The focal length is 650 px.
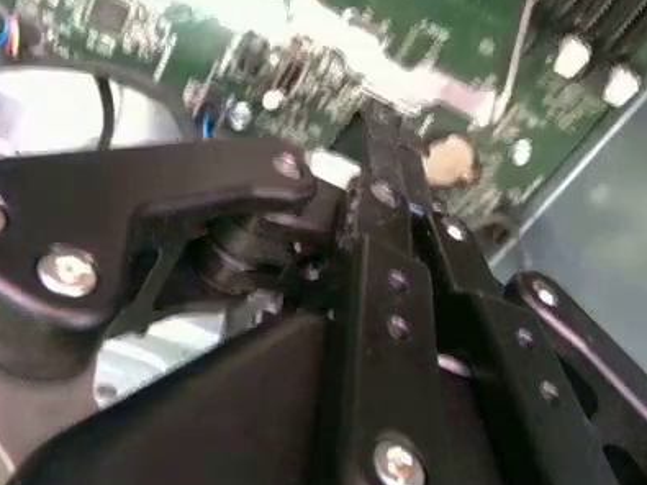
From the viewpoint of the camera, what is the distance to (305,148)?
0.757 feet

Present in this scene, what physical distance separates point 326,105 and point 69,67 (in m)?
0.084

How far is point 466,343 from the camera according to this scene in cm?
9.7

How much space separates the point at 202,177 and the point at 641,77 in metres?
0.175

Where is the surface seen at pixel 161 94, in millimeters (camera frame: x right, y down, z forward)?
(-51, -47, 203)

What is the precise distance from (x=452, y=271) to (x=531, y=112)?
131 millimetres

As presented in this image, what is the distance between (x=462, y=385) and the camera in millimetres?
91

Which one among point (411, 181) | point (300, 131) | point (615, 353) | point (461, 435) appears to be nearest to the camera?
point (461, 435)

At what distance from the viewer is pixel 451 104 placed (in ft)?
0.721

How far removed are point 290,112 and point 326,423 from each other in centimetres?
16.5

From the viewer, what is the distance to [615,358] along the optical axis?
0.356 ft

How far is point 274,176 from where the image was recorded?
108 mm

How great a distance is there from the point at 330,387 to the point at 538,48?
16.7cm

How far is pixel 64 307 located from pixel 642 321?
0.773 feet

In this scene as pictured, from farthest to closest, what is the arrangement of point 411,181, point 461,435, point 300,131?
point 300,131 > point 411,181 > point 461,435

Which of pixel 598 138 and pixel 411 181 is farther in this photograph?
pixel 598 138

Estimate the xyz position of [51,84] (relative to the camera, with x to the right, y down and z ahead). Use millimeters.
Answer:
(-97, -56, 228)

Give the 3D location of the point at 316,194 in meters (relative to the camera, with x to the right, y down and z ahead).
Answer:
(-0.001, -0.009, 0.120)

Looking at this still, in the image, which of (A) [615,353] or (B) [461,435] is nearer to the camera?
(B) [461,435]

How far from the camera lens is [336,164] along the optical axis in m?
0.135

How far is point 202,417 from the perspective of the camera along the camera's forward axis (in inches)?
2.61

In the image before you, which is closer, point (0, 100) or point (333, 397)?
point (333, 397)

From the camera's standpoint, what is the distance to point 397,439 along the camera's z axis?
0.067 m
